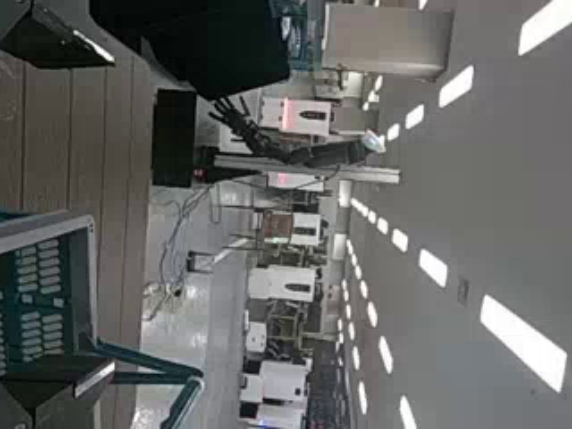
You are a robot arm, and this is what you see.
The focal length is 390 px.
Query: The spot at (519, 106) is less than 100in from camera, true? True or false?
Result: False.
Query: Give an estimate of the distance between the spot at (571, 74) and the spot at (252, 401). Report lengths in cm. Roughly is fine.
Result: Roughly 583cm.
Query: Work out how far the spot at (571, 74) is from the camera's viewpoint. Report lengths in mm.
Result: Roughly 2558mm.
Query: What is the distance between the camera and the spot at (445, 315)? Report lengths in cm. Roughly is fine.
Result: Roughly 423cm.
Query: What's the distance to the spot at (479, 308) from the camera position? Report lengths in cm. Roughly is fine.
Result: Roughly 348cm.
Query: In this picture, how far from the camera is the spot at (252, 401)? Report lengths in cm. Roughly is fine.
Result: Roughly 610cm.
